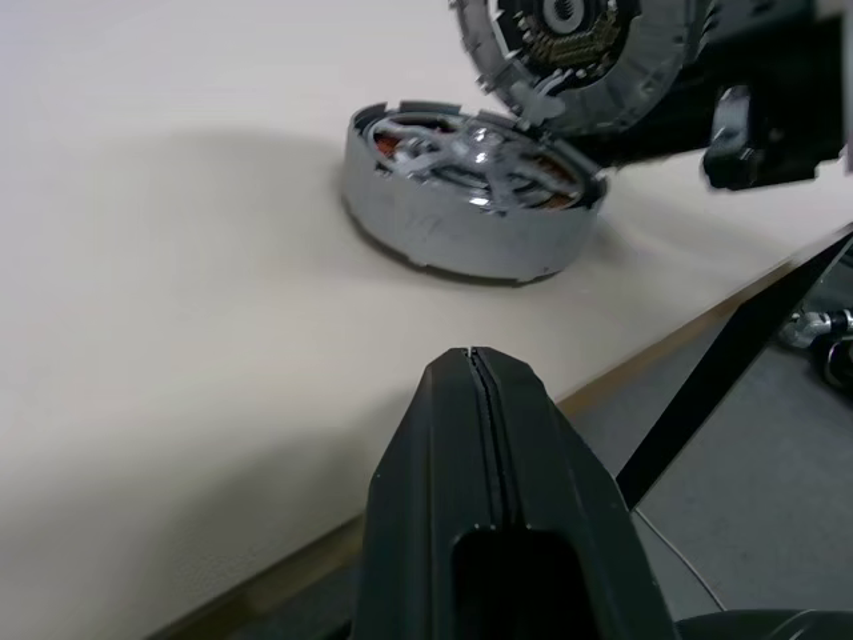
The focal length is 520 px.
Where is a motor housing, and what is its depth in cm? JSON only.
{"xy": [453, 232], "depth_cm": 14.4}
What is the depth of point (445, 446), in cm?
6.5
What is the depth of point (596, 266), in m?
0.186
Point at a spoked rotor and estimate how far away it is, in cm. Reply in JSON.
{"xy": [480, 148], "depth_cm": 16.7}
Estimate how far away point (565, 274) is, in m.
0.179
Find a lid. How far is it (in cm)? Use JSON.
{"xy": [573, 52], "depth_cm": 14.5}
